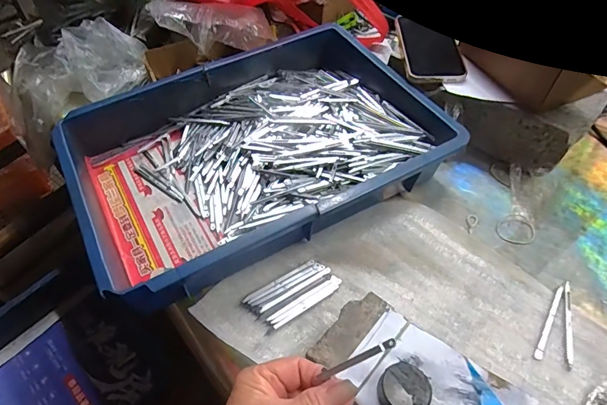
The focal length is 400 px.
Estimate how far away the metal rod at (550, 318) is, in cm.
40.3
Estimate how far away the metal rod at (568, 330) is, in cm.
40.1
